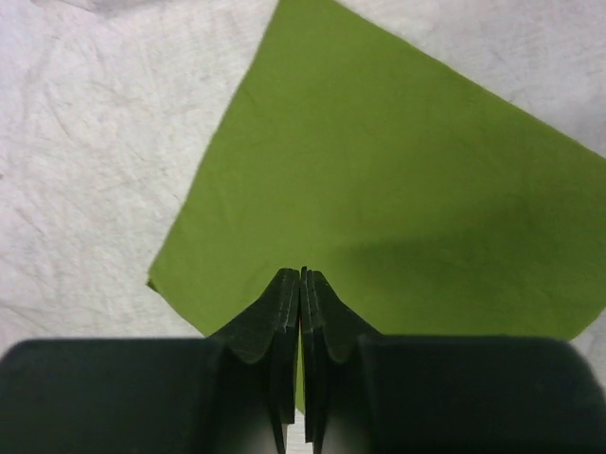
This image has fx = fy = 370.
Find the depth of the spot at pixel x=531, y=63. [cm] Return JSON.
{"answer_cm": 15.5}
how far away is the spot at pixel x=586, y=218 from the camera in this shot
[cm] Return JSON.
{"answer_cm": 16.0}
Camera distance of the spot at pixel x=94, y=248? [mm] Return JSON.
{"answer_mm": 254}
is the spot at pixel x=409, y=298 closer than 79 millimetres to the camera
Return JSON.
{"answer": false}
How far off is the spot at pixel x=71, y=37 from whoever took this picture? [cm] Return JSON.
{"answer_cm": 22.6}
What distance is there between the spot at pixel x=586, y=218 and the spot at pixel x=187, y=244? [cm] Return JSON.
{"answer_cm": 20.4}
